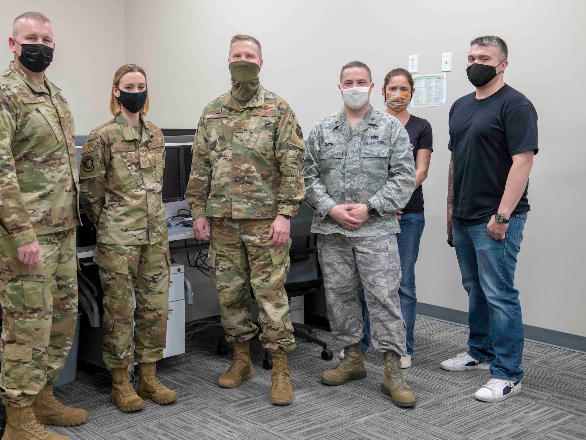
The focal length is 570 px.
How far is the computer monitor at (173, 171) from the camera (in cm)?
321.7
